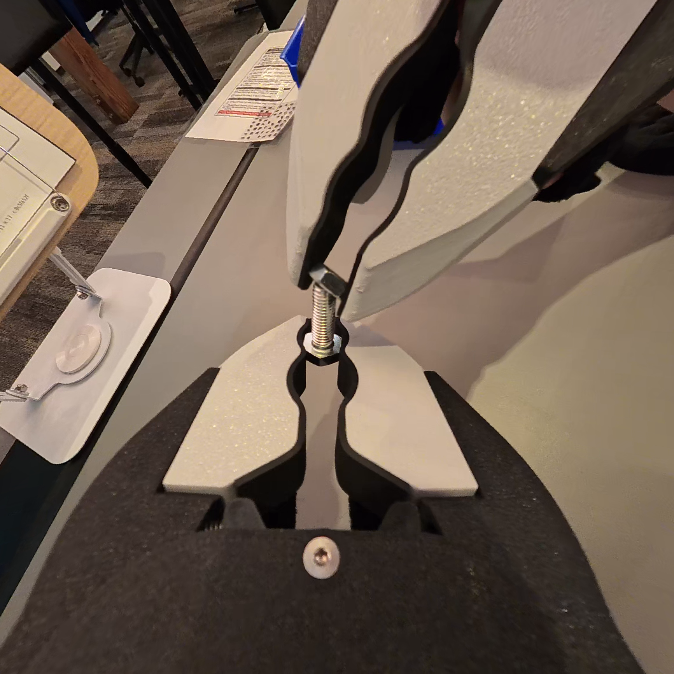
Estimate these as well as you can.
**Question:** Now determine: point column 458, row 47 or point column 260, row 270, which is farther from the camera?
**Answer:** Point column 260, row 270

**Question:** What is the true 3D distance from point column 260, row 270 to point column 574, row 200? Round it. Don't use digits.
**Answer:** Thirty centimetres

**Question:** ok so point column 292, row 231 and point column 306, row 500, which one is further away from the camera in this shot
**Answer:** Point column 306, row 500

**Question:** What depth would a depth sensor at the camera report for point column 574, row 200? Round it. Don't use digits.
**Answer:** Twenty-eight centimetres

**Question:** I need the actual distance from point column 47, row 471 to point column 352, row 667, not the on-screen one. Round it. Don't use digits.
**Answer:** Forty-two centimetres

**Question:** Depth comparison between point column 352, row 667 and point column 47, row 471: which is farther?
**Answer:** Point column 47, row 471

